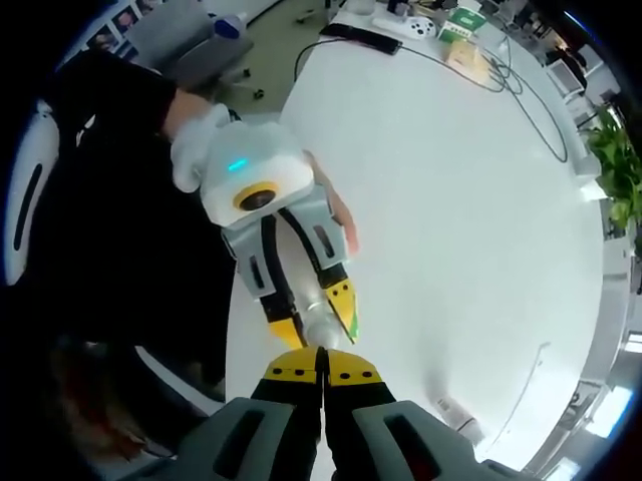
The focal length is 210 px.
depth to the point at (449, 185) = 0.248 metres
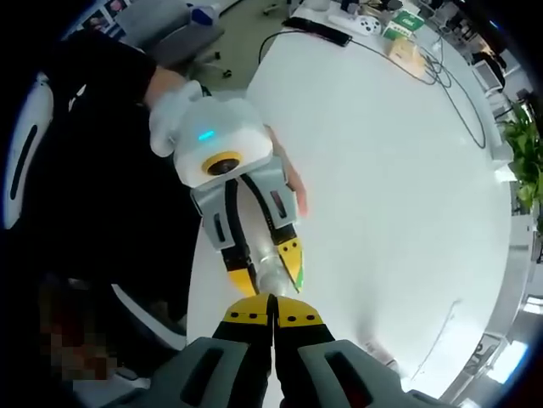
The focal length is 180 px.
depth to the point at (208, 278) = 0.217 metres
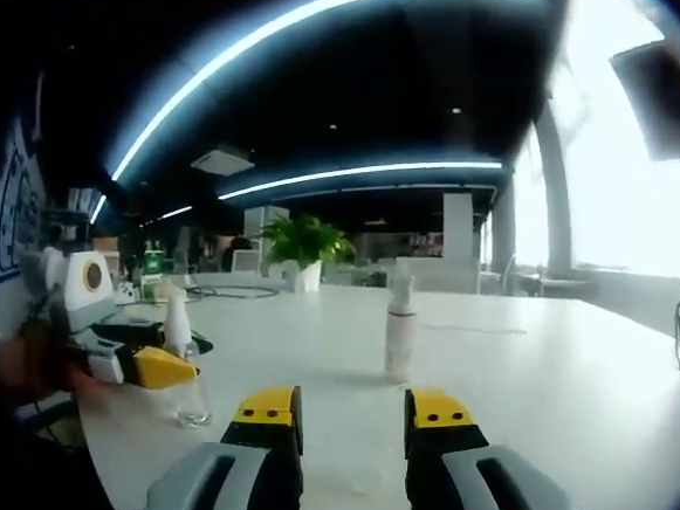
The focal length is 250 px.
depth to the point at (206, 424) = 0.149 metres
